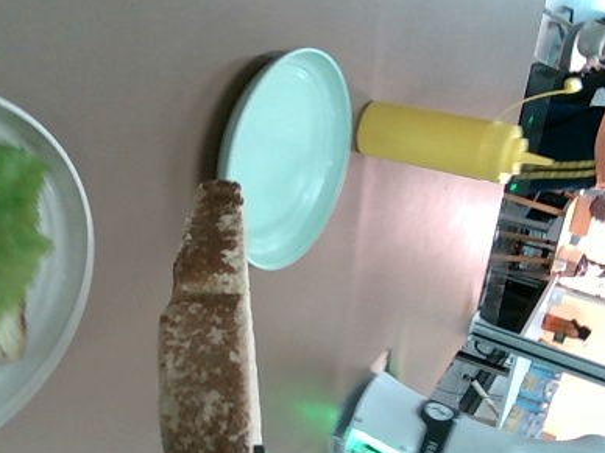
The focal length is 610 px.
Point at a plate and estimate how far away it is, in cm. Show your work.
Location: (289, 136)
Edge pixels: (257, 265), (311, 48)
Span in the image = sqrt((311 - 257)^2 + (265 - 48)^2) = 224 px
Real span ≈ 19.8 cm
Distance from the camera = focal length * real span / span in the image = 610 * 19.8 / 224 = 53.9 cm
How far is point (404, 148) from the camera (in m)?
0.666
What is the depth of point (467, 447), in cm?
87.6
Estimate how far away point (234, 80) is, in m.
0.486
